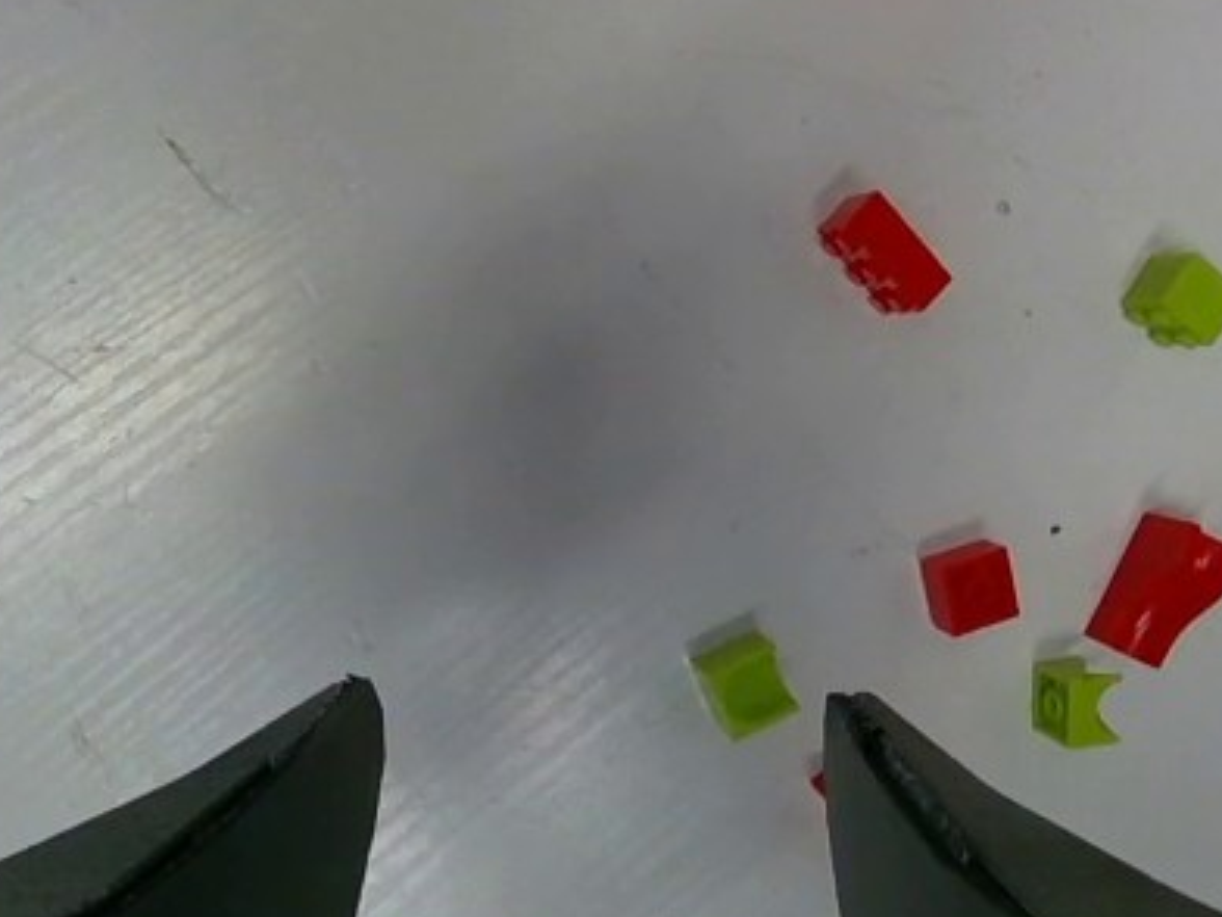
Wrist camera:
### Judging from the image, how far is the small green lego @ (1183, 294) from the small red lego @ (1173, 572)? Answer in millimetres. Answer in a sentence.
The straight-line distance between the small green lego @ (1183, 294) and the small red lego @ (1173, 572) is 60 millimetres.

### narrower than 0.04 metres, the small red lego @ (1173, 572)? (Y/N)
Y

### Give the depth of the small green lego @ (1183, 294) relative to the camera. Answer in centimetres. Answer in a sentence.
The z-distance from the camera to the small green lego @ (1183, 294) is 25.4 centimetres.

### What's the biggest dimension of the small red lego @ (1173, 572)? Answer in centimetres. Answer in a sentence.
The overall length of the small red lego @ (1173, 572) works out to 3.2 centimetres.

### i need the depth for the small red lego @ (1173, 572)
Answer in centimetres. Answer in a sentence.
The small red lego @ (1173, 572) sits 26.8 centimetres from the camera.

